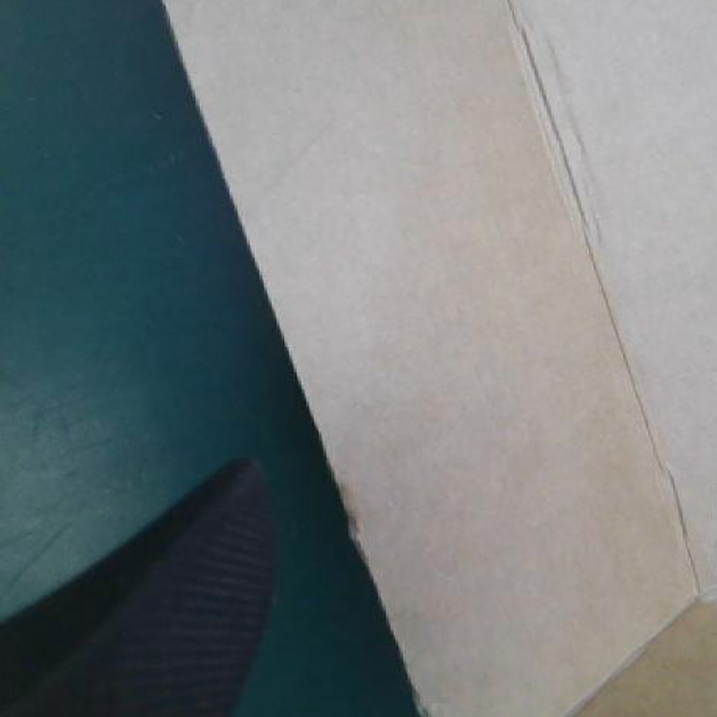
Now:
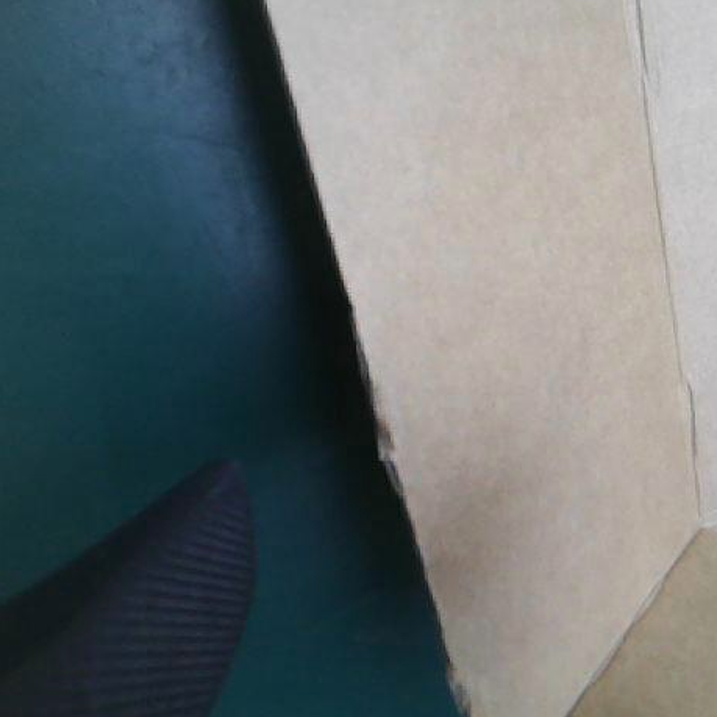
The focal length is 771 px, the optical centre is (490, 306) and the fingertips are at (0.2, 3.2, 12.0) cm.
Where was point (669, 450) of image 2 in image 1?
[648, 530]
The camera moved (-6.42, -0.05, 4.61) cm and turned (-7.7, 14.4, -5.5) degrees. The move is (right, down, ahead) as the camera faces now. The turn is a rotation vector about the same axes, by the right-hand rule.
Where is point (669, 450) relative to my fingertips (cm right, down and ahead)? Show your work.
Match in image 1: (648, 530)
Lens distortion: small
Without the rotation = (648, 530) rotated by (7.7, -14.4, 5.5) degrees = (434, 423)
Disparity in x = 434 - 669 = -235 px
Pixels from centre = 434 - 490 = -56 px
Depth = (focal length * move right - pixels from centre * move ahead) / disparity = (771 * (-6.42) - (-56) * 4.61) / (-235) = (-4949.82 - (-258.16)) / (-235) = -4691.66 / (-235) = 20.0 cm
Right of the camera = (x - centre x) * depth / focal length = (669 - 490) * 20.0 / 771 = 4.6 cm
Down from the camera = (y - centre y) * depth / focal length = (450 - 306) * 20.0 / 771 = 3.7 cm
From the fingertips = (right, down, depth) - fingertips = (4.6, 3.7, 20.0) - (0.2, 3.2, 12.0) = (4.4, 0.5, 8.0) cm
Would the fingertips close on that exact spot? no
